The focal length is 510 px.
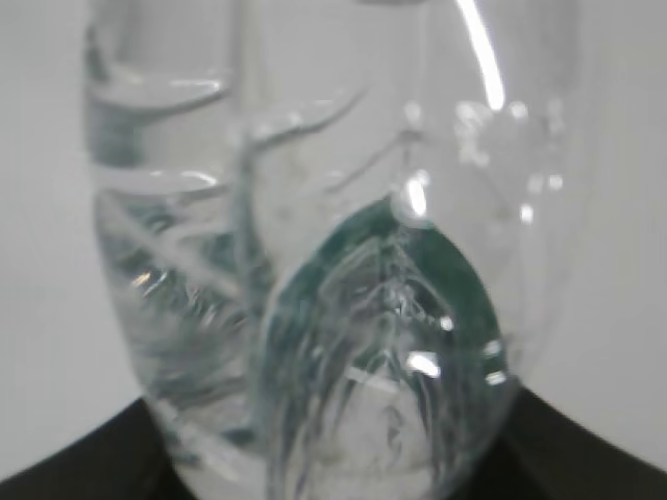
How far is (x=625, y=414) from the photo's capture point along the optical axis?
318 mm

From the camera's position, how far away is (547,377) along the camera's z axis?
33.8cm

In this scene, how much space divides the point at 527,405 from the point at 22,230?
41.4 cm

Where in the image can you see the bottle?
[324, 261]

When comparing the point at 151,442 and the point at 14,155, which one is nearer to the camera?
the point at 151,442

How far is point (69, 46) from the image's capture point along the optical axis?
428 millimetres

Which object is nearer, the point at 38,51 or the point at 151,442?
the point at 151,442

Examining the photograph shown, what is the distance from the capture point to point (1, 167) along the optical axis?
0.39 m

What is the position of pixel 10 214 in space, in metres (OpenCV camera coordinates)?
(-0.251, -0.014, 0.398)

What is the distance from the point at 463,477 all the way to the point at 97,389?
0.32 metres

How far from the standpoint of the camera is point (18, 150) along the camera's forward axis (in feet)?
1.31

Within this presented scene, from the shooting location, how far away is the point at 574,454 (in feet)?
0.22

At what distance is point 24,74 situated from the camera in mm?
395

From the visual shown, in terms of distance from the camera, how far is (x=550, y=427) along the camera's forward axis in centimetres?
7.4

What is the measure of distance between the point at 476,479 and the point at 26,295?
38.6 centimetres

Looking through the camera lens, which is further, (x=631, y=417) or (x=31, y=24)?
(x=31, y=24)

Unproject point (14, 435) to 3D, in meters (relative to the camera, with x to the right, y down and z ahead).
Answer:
(-0.216, 0.138, 0.346)
